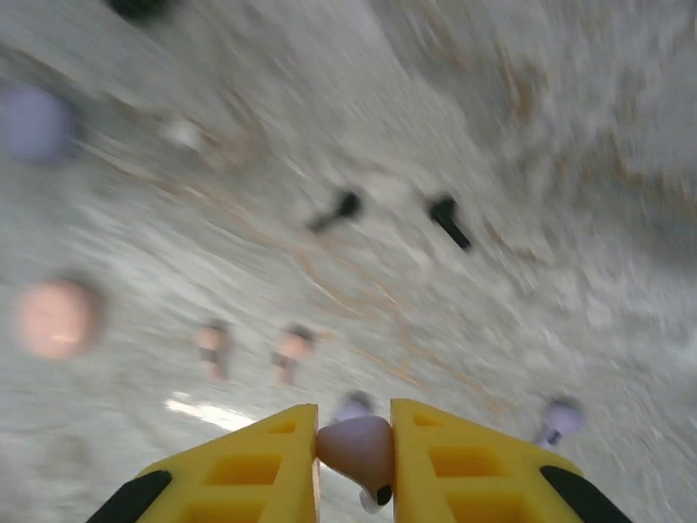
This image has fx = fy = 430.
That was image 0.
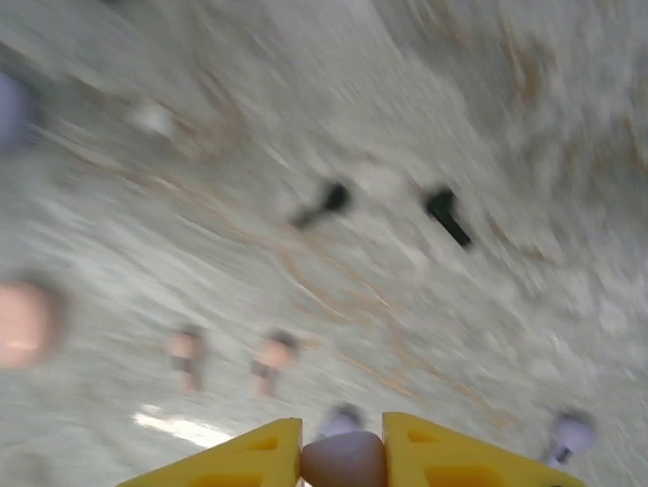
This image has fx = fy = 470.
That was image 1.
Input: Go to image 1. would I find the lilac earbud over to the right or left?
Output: right
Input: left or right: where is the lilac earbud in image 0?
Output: right
